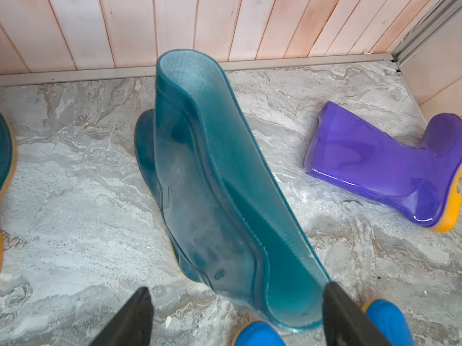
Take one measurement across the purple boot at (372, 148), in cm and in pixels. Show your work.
Real size ≈ 26.4 cm
Edge pixels: (316, 130), (459, 177)
Apparent size = √((459 - 316)² + (177 - 130)²) = 151 px
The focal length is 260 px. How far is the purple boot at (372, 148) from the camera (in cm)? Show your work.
Distance from the camera = focal length · real size / apparent size = 260 · 26.4 / 151 = 45.5 cm
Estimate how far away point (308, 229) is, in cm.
42.9
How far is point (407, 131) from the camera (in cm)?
57.0
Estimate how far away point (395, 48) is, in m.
0.67
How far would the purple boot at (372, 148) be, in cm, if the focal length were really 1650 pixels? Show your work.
Distance from the camera = focal length · real size / apparent size = 1650 · 26.4 / 151 = 288.5 cm
